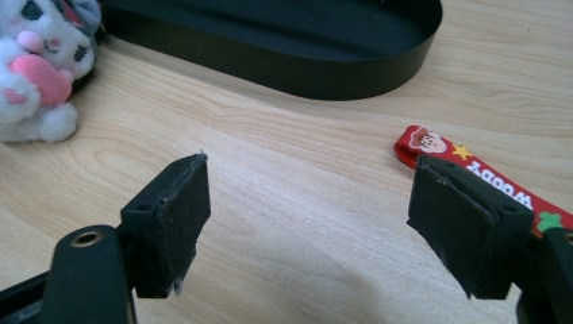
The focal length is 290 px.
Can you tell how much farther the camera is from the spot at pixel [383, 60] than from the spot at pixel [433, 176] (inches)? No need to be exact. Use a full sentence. The depth gap between the spot at pixel [433, 176] and the farther spot at pixel [383, 60] is 3 inches.
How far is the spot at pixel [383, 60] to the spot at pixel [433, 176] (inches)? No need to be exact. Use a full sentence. The distance from the spot at pixel [383, 60] to the spot at pixel [433, 176] is 4 inches.
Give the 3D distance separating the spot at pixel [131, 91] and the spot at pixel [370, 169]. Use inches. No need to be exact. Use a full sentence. The segment joining the spot at pixel [131, 91] and the spot at pixel [370, 169] has a length of 6 inches.
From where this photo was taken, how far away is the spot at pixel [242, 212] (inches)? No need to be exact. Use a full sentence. Seen from the camera, the spot at pixel [242, 212] lies at a depth of 6 inches.
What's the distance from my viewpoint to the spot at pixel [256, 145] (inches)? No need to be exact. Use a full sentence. Along the camera's viewing axis, the spot at pixel [256, 145] is 7 inches out.
